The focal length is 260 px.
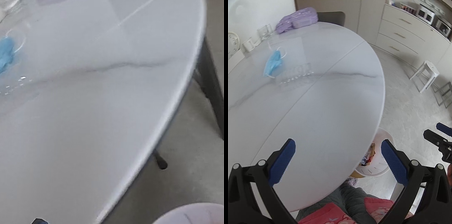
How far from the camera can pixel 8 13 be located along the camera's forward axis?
93.7cm

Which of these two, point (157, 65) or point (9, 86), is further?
point (9, 86)

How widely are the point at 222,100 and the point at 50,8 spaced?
2.067 feet

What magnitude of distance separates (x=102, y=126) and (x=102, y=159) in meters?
0.045

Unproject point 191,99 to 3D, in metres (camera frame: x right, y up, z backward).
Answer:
(0.387, 0.065, -1.213)

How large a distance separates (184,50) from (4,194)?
1.044ft

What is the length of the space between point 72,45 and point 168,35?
19.5 centimetres

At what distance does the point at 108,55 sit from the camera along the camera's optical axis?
1.304 ft

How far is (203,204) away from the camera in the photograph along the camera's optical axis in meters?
0.403

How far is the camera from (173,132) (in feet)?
3.764

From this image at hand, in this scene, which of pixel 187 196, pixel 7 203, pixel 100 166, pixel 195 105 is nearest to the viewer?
pixel 100 166

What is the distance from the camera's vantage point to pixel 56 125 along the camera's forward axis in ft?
1.162

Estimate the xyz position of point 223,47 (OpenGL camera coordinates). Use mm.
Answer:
(621, 395, -1345)

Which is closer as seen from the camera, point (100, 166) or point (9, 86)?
point (100, 166)

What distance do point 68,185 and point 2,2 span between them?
0.919m

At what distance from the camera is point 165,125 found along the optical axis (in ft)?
0.905

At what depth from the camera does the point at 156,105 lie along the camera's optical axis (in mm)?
292

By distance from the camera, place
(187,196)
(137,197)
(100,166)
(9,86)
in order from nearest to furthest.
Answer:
(100,166) → (9,86) → (187,196) → (137,197)

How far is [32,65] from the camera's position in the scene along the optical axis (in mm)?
505

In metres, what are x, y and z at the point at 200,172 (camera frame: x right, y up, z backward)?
(0.358, -0.244, -0.974)

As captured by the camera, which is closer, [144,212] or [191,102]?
[144,212]

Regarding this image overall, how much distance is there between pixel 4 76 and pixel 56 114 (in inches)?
10.41

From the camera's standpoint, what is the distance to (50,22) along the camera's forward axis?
2.033 feet
